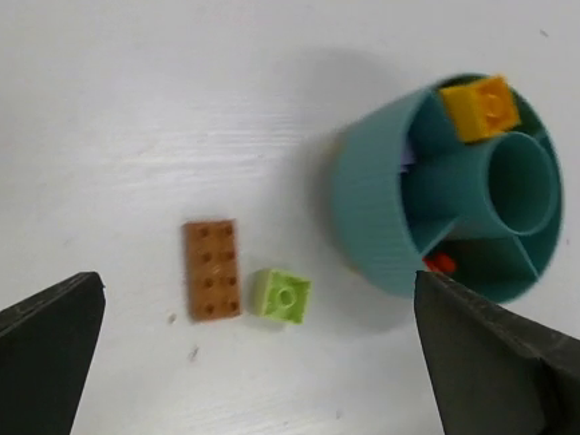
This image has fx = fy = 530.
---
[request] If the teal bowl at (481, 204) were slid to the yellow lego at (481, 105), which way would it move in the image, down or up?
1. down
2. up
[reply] 2
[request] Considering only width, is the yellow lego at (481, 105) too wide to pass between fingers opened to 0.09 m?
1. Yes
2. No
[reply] 2
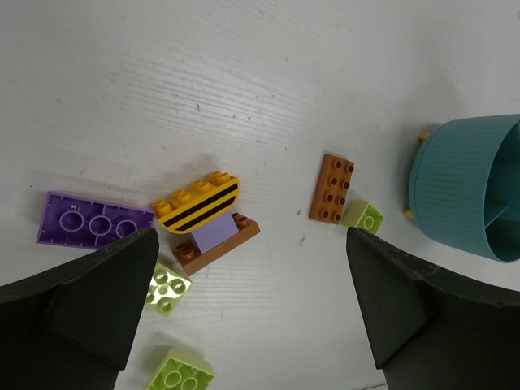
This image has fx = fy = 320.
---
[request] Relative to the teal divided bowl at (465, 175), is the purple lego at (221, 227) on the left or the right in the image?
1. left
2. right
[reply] 1
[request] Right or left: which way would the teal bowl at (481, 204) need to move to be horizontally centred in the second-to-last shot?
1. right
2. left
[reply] 2
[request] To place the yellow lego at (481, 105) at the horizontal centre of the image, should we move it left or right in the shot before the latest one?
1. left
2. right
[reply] 1
